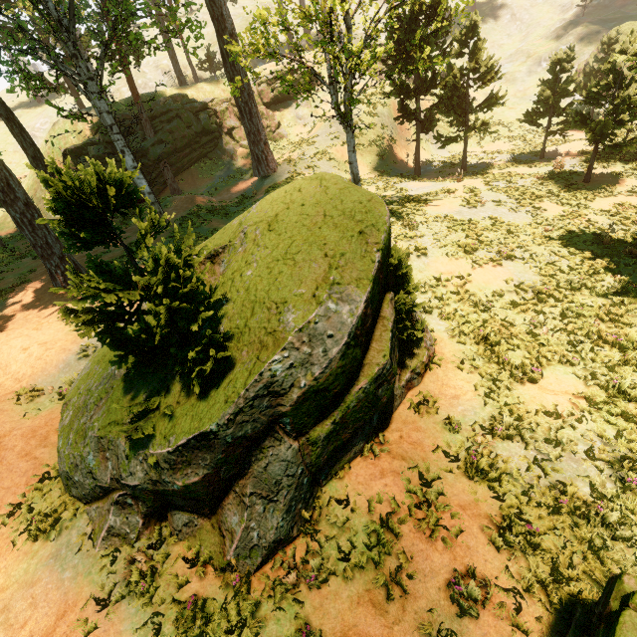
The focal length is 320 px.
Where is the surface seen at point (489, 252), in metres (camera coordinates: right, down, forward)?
(6.56, -2.54, 12.23)

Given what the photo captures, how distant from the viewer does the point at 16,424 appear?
370 inches

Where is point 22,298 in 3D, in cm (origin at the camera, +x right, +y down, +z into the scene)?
(-1444, -99, 1553)

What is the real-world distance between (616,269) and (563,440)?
8.01 meters

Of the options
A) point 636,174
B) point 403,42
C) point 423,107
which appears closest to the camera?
point 636,174

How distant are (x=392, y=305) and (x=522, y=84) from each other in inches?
1642

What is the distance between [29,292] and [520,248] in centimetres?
2252

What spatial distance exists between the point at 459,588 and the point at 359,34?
2871 inches

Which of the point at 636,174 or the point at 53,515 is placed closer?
the point at 53,515

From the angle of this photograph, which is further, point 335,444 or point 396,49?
point 396,49

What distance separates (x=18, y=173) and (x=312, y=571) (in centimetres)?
6065

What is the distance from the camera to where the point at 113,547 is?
643cm

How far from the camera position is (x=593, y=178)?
17953mm

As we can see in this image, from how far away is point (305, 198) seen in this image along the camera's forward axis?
7473mm

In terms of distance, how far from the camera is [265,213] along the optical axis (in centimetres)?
796

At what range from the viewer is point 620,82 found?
15281mm

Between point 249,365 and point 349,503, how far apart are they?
12.0ft

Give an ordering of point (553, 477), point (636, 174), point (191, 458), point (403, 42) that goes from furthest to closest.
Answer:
1. point (403, 42)
2. point (636, 174)
3. point (553, 477)
4. point (191, 458)

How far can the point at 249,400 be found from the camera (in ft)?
16.8

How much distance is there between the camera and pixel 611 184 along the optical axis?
17.2 metres

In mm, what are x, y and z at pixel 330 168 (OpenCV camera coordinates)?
(992, -11949, 25406)

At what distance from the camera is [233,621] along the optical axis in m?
5.33

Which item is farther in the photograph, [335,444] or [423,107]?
[423,107]
